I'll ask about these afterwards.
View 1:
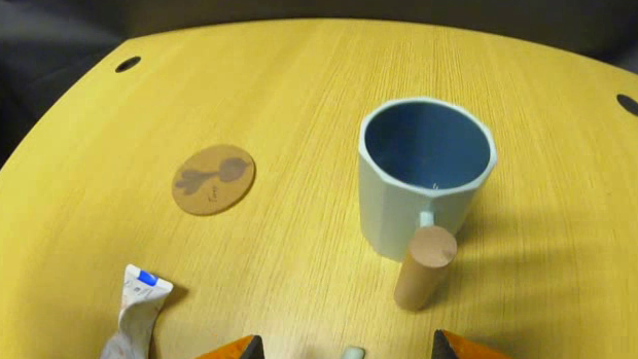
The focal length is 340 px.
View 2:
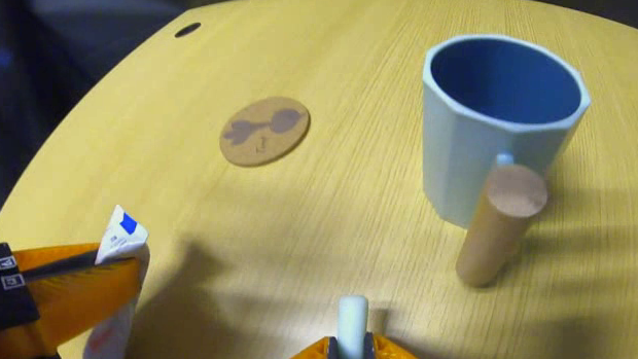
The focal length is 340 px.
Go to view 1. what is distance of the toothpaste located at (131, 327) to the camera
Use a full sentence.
The camera is separated from the toothpaste located at (131, 327) by 19.3 cm.
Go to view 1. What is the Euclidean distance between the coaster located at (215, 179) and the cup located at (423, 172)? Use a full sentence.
From the coaster located at (215, 179) to the cup located at (423, 172) it is 18.7 cm.
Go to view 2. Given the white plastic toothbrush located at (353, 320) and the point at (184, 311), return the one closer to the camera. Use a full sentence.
In the comparison between the white plastic toothbrush located at (353, 320) and the point at (184, 311), the closer to the camera is the white plastic toothbrush located at (353, 320).
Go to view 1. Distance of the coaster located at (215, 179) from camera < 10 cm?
No
